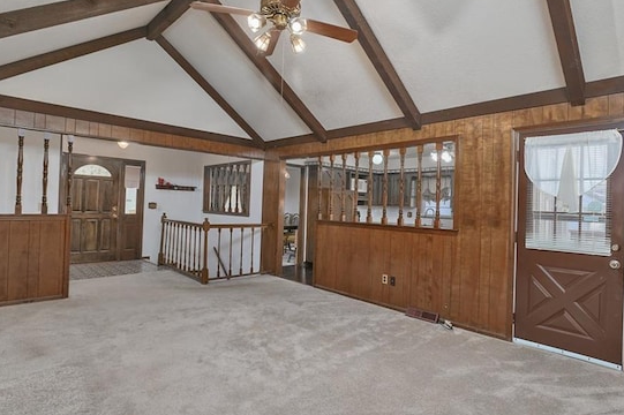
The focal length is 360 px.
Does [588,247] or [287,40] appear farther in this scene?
[287,40]

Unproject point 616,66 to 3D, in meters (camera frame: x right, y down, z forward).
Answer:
(2.50, -1.16, 2.90)

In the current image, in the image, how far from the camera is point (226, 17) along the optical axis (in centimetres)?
413

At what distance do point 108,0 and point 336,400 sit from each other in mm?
3787

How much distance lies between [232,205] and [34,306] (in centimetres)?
369

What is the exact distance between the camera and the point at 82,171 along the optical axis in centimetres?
717

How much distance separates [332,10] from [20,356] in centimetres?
413

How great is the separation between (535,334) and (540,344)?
87mm

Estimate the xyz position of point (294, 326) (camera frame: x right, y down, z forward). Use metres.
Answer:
(-0.18, 1.26, 3.91)

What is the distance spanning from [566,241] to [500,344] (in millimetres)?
1174

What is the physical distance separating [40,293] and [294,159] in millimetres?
4184

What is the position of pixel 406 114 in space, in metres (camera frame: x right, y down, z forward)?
(1.12, -1.10, 4.24)

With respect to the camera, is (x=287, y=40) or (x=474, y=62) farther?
(x=287, y=40)

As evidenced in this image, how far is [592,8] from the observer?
262 centimetres

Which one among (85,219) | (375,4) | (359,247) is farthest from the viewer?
(85,219)

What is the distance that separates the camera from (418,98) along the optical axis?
13.6ft

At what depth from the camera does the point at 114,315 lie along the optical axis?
13.7ft

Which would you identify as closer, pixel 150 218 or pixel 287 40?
pixel 287 40

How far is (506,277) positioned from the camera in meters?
3.67

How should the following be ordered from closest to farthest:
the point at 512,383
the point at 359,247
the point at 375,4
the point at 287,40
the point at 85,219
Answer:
1. the point at 512,383
2. the point at 375,4
3. the point at 287,40
4. the point at 359,247
5. the point at 85,219

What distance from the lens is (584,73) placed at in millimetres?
3055

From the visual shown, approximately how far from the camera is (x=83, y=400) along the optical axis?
2422 mm

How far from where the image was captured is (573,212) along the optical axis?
130 inches
